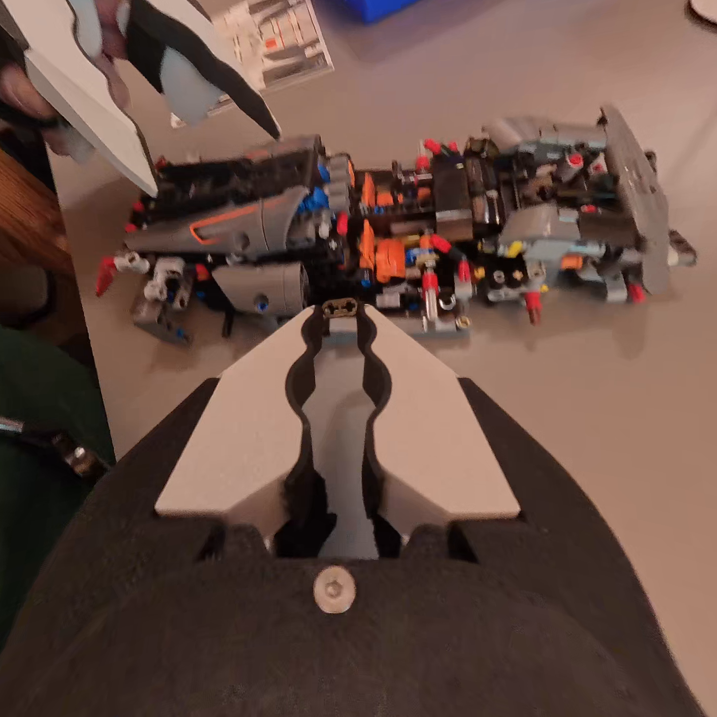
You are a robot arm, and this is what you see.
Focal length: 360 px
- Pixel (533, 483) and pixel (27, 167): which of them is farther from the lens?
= pixel (27, 167)
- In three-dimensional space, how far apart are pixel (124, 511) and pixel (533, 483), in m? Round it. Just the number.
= 0.08
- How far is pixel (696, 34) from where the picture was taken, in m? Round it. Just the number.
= 0.24
